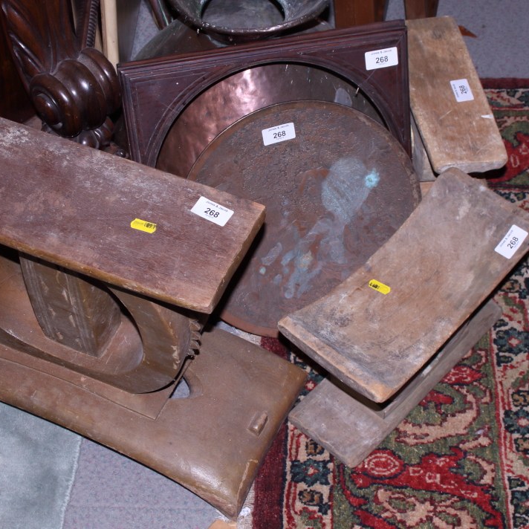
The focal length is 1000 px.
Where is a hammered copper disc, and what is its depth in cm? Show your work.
Position in the image: (307, 203)
Endpoints: (247, 330), (351, 110)
Size in the image = sqrt((351 - 247)^2 + (330 - 110)^2) = 243 px
Actual size: about 33.8 cm
Depth = focal length * actual size / size in the image = 1000 * 33.8 / 243 = 139.1 cm
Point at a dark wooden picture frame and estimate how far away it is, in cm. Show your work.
Position in the image: (209, 67)
Endpoints: (124, 96), (407, 59)
Size in the image = sqrt((407 - 124)^2 + (96 - 59)^2) = 285 px
Actual size: about 39.3 cm
Depth = focal length * actual size / size in the image = 1000 * 39.3 / 285 = 137.9 cm
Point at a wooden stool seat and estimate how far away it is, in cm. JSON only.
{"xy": [59, 201], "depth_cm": 109.6}
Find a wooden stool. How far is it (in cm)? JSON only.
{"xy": [80, 291], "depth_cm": 120.5}
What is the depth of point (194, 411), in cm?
131.2
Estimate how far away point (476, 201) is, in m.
1.295
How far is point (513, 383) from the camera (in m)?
1.418
